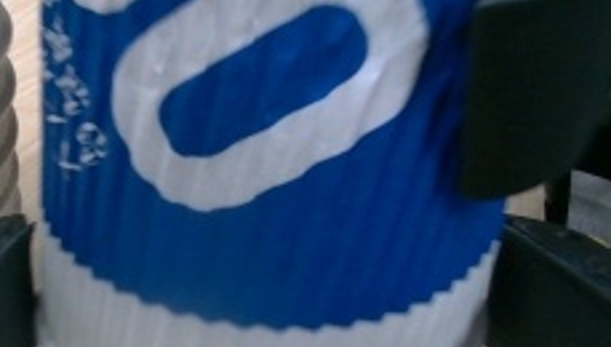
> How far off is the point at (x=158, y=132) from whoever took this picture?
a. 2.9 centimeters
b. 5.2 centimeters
b. 5.2 centimeters
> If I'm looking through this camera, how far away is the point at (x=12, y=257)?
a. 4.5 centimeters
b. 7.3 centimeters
b. 7.3 centimeters
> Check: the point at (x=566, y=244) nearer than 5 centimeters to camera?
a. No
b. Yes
a. No
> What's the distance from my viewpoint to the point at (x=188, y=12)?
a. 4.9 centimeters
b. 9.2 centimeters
a. 4.9 centimeters
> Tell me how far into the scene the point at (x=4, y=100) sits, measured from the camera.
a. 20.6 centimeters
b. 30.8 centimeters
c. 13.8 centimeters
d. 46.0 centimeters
c. 13.8 centimeters
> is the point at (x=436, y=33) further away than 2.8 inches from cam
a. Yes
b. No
b. No
